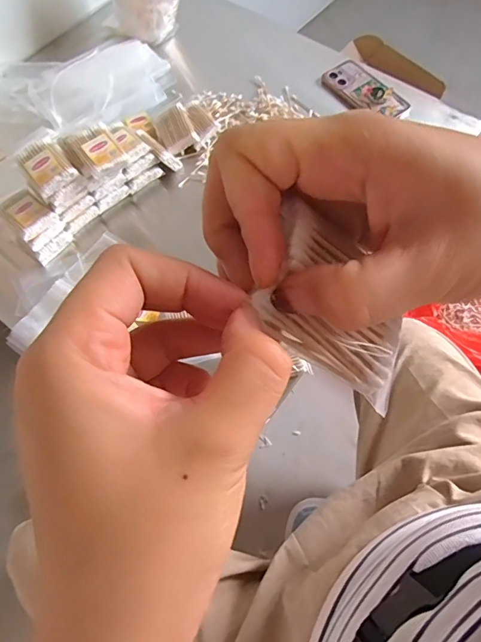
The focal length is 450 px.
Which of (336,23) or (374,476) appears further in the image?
(336,23)

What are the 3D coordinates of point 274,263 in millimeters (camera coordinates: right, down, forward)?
(12, -20, 155)

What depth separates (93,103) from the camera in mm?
754

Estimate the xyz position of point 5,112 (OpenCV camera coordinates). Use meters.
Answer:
(-0.400, -0.354, 0.768)

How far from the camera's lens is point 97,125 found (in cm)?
62.1

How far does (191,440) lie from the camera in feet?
0.404

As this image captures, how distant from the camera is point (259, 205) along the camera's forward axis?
148 millimetres

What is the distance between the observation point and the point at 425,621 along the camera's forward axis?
10.21 inches

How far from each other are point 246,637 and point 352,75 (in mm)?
871

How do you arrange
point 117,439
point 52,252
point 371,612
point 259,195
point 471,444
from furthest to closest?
point 52,252 > point 471,444 > point 371,612 > point 259,195 > point 117,439

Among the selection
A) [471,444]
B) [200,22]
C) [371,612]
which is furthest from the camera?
[200,22]

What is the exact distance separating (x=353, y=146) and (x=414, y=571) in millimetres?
290

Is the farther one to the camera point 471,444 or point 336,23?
point 336,23

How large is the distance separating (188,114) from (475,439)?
0.639 m

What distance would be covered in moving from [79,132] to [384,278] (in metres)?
0.597

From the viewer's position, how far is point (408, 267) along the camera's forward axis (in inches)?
5.56

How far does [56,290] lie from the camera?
0.655 m

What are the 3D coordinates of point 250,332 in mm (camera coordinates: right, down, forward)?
(3, 4, 142)

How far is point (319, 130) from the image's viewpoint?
14.2cm

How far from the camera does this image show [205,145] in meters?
0.750

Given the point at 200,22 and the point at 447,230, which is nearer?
the point at 447,230

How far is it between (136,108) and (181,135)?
10.7 cm

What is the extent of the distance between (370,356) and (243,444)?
83mm
